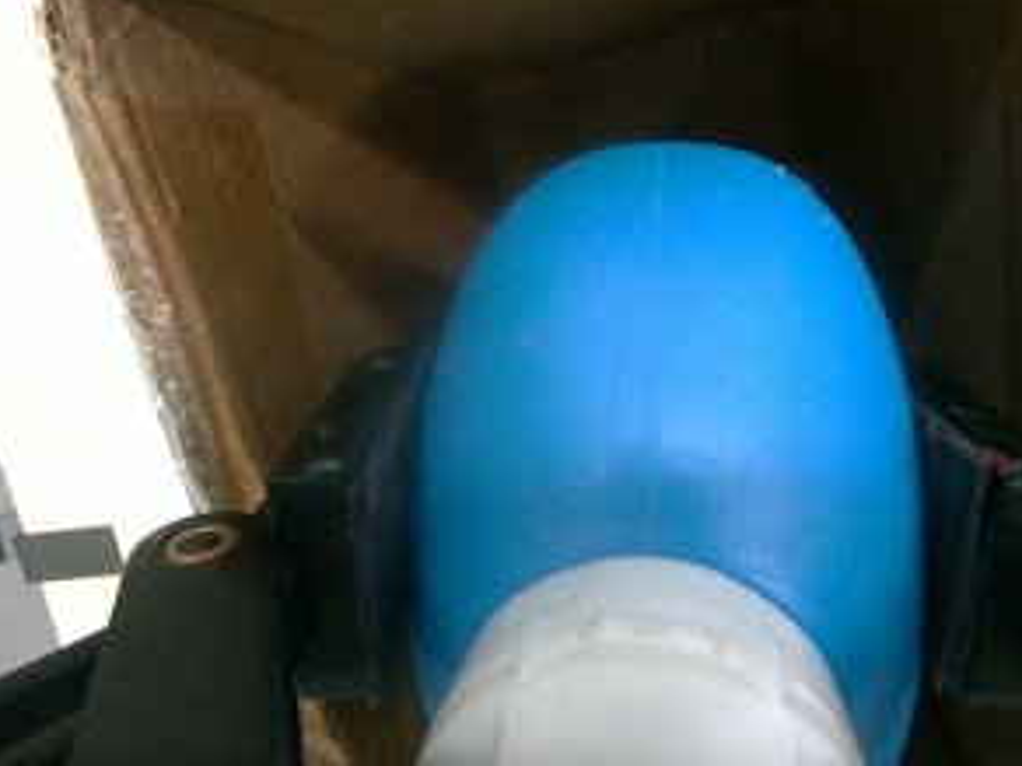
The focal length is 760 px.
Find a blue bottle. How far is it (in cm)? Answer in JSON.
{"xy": [670, 403], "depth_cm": 7.3}
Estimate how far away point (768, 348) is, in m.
0.076
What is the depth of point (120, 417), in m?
0.291
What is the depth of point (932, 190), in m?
0.118
